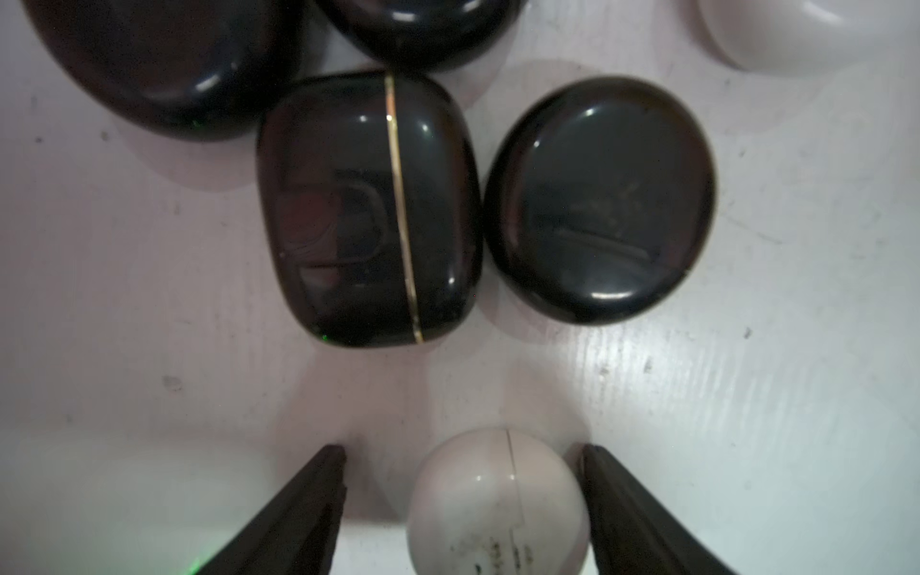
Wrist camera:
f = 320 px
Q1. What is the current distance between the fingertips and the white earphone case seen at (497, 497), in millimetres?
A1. about 19 mm

